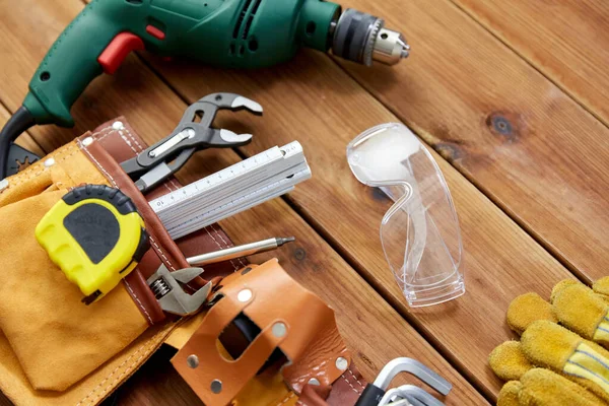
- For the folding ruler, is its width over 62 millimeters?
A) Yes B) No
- B
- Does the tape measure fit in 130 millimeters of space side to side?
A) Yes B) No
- A
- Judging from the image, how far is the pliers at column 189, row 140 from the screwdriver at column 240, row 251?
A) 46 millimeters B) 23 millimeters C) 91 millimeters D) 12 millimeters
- C
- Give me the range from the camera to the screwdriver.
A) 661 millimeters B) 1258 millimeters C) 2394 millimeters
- A
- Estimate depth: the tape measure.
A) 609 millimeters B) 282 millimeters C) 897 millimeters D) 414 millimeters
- A
